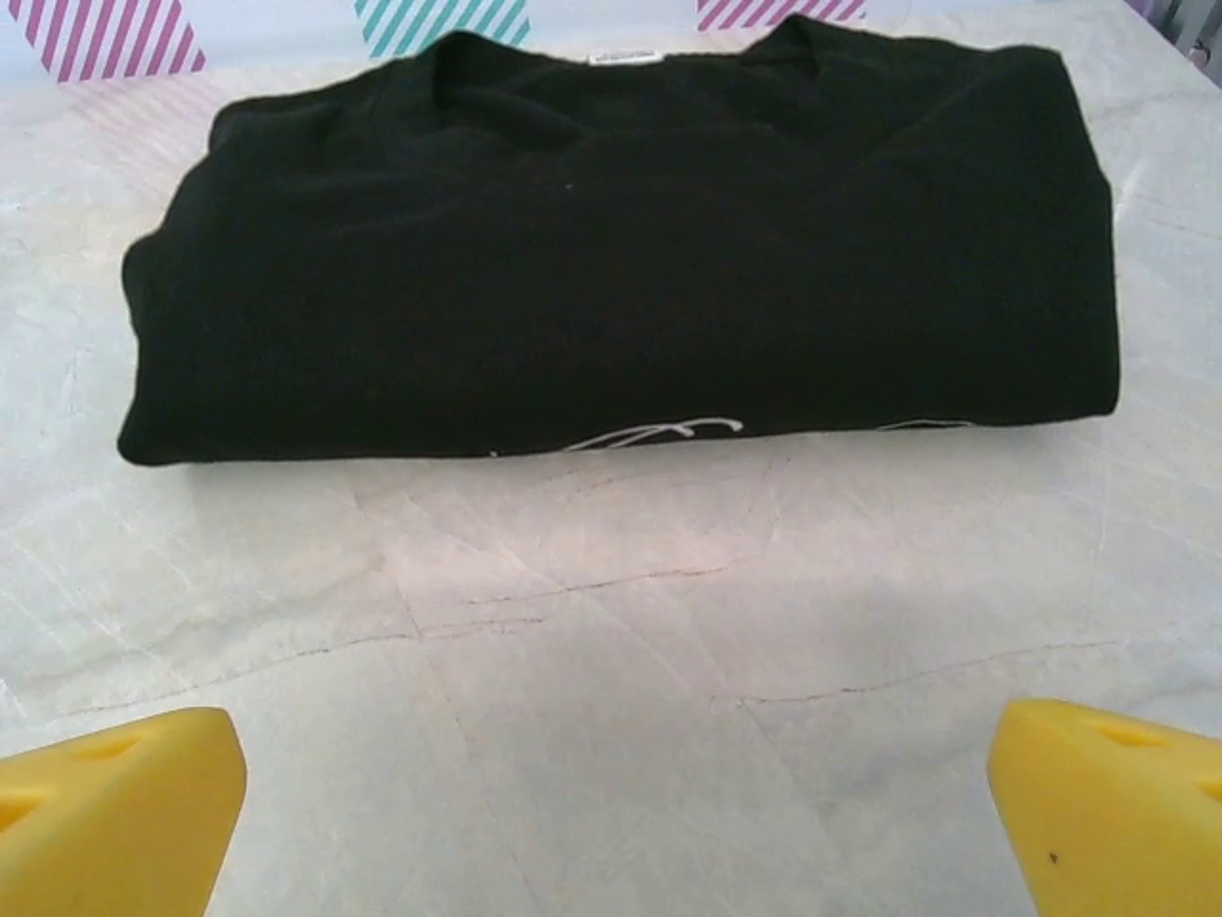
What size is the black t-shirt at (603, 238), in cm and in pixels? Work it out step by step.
True span ≈ 26.2 cm
Endpoints: (125, 262), (1109, 213)
Apparent span = sqrt((1109 - 125)^2 + (262 - 213)^2) = 985 px
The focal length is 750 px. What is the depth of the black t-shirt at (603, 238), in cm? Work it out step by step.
Depth = focal length * true span / apparent span = 750 * 26.2 / 985 = 19.9 cm
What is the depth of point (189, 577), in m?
0.193
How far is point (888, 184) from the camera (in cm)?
19.2
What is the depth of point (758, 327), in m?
0.181
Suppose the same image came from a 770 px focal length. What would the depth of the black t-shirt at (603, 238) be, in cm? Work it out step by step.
Depth = focal length * true span / apparent span = 770 * 26.2 / 985 = 20.5 cm
